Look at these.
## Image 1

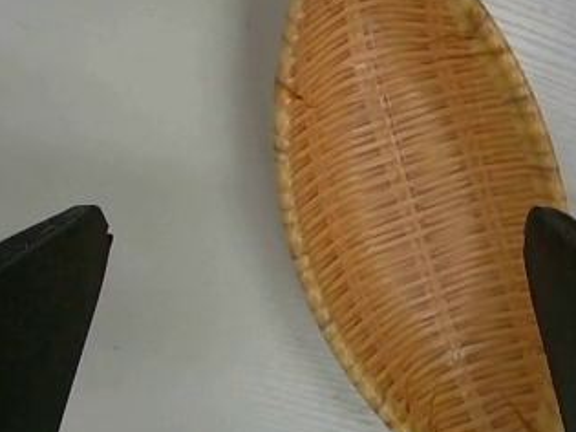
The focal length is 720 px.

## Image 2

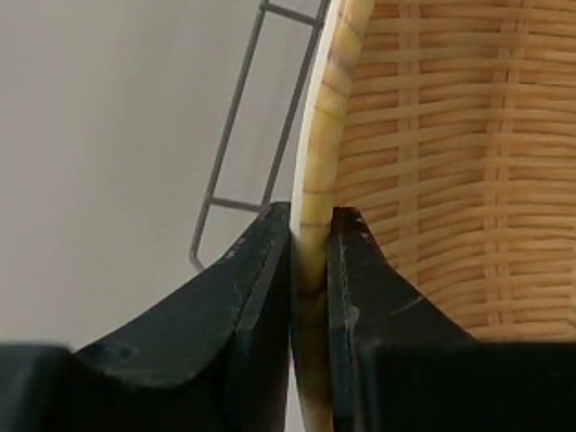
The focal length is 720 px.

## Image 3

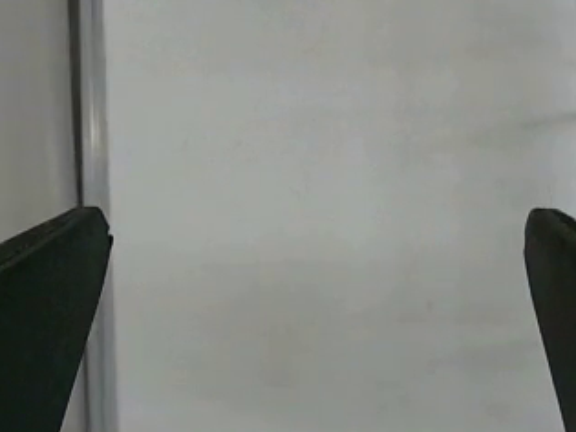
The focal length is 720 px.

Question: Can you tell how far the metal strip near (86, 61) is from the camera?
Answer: 532 millimeters

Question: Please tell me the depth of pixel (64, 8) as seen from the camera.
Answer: 542 millimeters

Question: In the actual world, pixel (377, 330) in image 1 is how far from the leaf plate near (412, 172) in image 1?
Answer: 64 millimeters

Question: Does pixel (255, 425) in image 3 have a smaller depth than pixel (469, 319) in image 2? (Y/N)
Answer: N

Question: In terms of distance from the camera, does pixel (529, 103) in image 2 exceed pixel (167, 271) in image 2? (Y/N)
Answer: N

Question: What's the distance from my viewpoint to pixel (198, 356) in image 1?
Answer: 302 millimeters

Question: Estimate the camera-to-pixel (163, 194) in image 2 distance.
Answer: 499 millimeters

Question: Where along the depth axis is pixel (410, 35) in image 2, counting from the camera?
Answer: 148 millimeters

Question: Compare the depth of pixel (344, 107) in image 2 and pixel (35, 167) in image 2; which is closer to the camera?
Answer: Pixel (344, 107) in image 2

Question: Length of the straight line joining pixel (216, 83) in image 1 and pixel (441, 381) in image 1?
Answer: 151 millimeters

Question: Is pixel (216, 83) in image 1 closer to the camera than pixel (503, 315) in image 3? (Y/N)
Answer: Y

